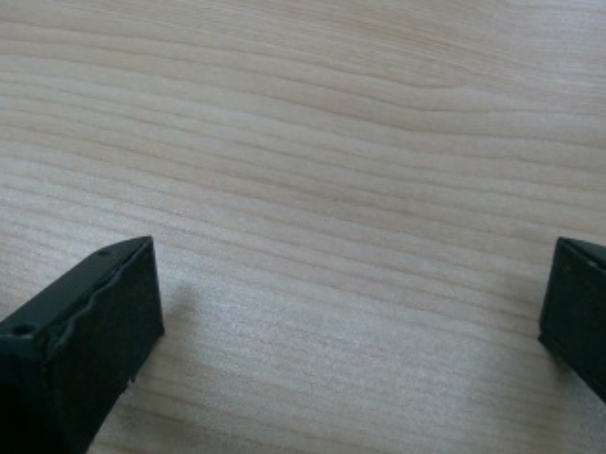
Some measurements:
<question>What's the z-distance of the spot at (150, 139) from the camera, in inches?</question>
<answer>Estimated at 4.8 in.</answer>
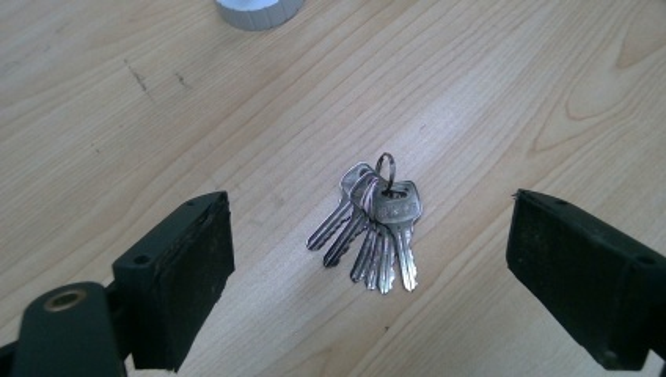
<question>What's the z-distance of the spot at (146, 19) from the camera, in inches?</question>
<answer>Estimated at 8.7 in.</answer>
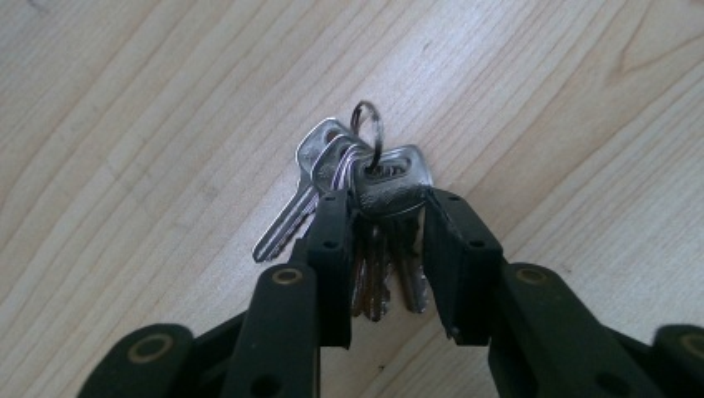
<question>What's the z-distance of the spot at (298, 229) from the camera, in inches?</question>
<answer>Estimated at 4.6 in.</answer>
